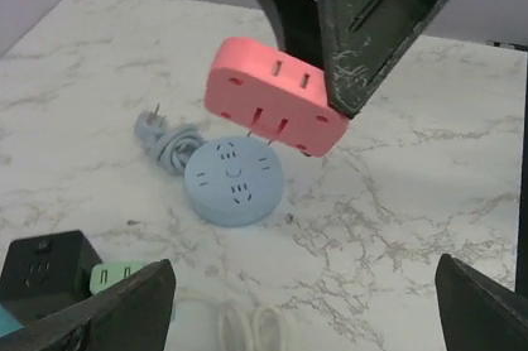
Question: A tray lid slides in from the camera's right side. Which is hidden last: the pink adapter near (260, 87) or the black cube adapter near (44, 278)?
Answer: The black cube adapter

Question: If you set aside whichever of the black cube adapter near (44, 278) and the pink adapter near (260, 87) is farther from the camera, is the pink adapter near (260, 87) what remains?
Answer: Yes

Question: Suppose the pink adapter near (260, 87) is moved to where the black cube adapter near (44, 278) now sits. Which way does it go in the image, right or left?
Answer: Left

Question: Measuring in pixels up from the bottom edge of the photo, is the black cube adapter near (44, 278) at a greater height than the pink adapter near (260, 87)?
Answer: No

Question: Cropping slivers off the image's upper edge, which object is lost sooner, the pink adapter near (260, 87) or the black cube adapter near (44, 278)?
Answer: The pink adapter

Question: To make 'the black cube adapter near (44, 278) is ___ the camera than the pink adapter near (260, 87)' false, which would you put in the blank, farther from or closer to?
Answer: Closer to

